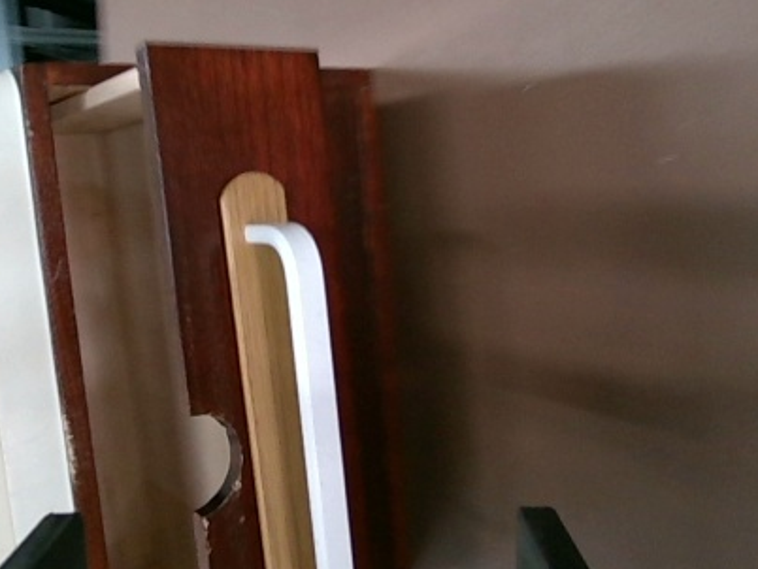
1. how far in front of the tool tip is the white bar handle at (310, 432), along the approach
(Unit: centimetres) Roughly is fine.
11 cm.
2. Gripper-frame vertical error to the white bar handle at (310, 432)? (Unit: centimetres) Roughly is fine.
3 cm down.
